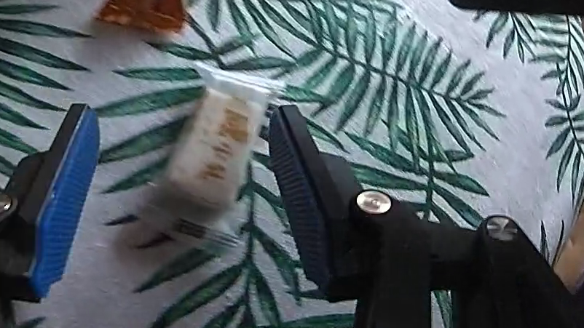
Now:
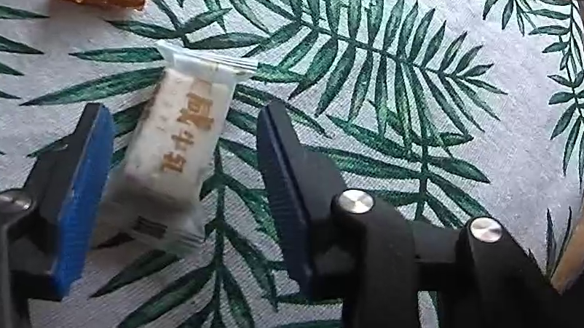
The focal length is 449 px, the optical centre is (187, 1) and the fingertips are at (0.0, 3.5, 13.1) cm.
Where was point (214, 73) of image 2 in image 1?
[248, 92]
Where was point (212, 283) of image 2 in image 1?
[243, 279]
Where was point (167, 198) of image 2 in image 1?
[207, 202]
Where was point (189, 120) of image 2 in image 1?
[227, 133]
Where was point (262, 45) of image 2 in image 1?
[288, 68]
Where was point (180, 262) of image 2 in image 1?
[215, 260]
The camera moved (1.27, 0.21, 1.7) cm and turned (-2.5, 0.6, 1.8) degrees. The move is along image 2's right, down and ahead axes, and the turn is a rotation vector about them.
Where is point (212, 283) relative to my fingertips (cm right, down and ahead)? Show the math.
Same point in image 1: (243, 279)
Lens distortion: too large to triangulate
Depth ≈ 11.5 cm
Right of the camera ≈ 0.7 cm
Down from the camera ≈ 8.4 cm
From the fingertips = (right, down, depth) - fingertips = (0.7, 8.4, 11.5) - (0.0, 3.5, 13.1) = (0.7, 4.9, -1.6) cm
Between the fingers? no
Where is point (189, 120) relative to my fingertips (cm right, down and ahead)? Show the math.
Same point in image 1: (227, 133)
Lens distortion: small
Corrected for the turn = (227, 133) rotated by (2.5, -0.6, -1.8) degrees = (226, 111)
Parallax in x = 226 - 189 = 37 px
Pixels from centre = 226 - 187 = 39 px
Depth = (focal length × move right - pixels from centre × move ahead) / parallax = (449 × 1.27 - 39 × 1.7) / 37 = (570.23 - 66.3) / 37 = 503.93 / 37 = 13.6 cm
Right of the camera = (x - centre x) × depth / focal length = (189 - 187) × 13.6 / 449 = 0.1 cm
Down from the camera = (y - centre y) × depth / focal length = (120 - 1) × 13.6 / 449 = 3.6 cm
From the fingertips = (right, down, depth) - fingertips = (0.1, 3.6, 13.6) - (0.0, 3.5, 13.1) = (0.1, 0.1, 0.5) cm
Between the fingers? yes
